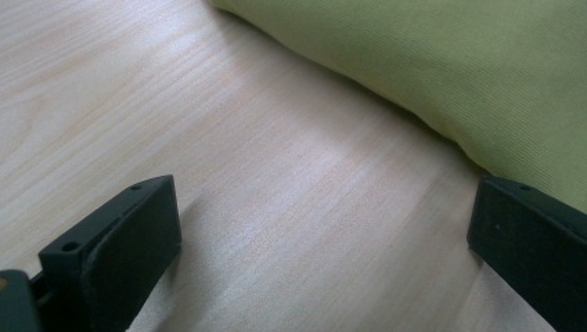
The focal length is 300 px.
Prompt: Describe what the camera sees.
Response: A light, wood-grained surface fills most of the view, with a piece of green fabric lying across the upper right. Two dark gripper fingers reach in from the lower left and lower right, with nothing held between them.

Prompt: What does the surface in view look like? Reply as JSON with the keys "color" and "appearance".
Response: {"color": "light beige", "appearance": "wood grain"}

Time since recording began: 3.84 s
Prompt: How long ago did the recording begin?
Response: The recording began 3.84 s ago.

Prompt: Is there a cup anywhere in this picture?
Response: No, there isn't a cup.

Prompt: So how far away from us is the surface at 125,121 in this picture?
Response: The surface at 125,121 is at a depth of 0.12 m.

